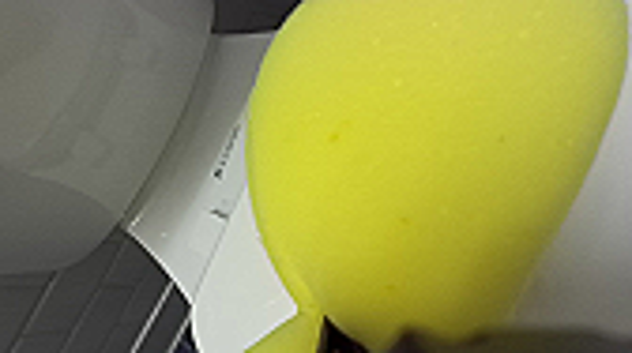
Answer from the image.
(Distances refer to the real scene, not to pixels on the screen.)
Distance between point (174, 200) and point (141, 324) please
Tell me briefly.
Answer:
About 20.3 inches.
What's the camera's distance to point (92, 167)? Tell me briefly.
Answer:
Roughly 10.7 inches from the viewpoint.
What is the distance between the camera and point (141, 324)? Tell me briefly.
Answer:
Around 26.0 inches.
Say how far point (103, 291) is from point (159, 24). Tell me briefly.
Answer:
19.1 inches
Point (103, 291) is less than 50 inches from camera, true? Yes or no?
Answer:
Yes
